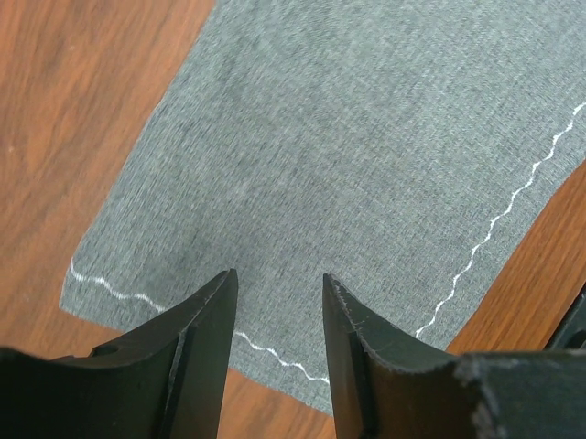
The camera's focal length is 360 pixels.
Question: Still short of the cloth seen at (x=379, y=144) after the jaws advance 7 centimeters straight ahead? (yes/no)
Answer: yes

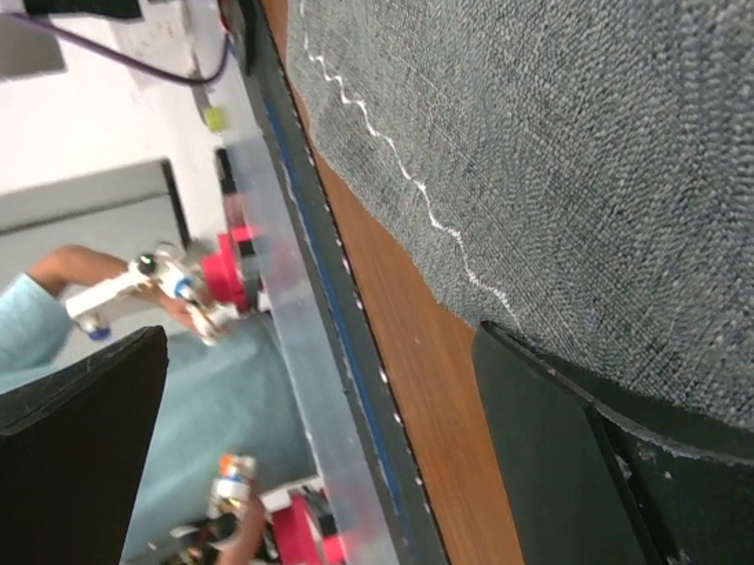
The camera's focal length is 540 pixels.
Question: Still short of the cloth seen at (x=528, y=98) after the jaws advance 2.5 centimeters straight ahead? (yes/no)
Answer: no

